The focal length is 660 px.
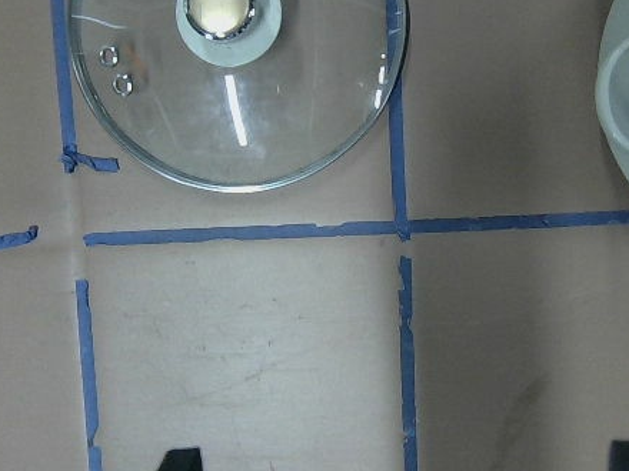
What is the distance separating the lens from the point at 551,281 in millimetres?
474

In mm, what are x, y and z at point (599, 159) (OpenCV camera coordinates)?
(204, -55, 461)

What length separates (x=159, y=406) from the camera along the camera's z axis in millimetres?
511

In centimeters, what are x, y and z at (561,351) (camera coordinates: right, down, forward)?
(18.1, 8.6, 47.9)

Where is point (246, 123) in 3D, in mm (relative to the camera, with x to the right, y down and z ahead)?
(-49, -81, 481)

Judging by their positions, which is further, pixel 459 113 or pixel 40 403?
pixel 40 403

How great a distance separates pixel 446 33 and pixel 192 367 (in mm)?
308

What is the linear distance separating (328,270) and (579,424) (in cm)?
22.0

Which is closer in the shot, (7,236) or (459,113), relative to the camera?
(459,113)

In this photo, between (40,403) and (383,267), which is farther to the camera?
(40,403)

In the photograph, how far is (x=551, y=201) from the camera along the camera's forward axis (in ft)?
1.53

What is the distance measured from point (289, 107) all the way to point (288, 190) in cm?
6.0

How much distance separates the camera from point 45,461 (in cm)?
52.5

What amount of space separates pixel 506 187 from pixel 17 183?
0.36 m

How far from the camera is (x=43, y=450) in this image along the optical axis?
524 millimetres

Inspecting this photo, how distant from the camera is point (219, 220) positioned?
49.1 cm

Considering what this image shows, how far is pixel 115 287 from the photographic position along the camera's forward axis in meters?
0.50

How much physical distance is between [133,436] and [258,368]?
0.361 ft

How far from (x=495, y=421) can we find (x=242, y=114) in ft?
0.96

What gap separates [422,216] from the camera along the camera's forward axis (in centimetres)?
47.7

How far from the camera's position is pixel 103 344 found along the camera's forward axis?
510mm
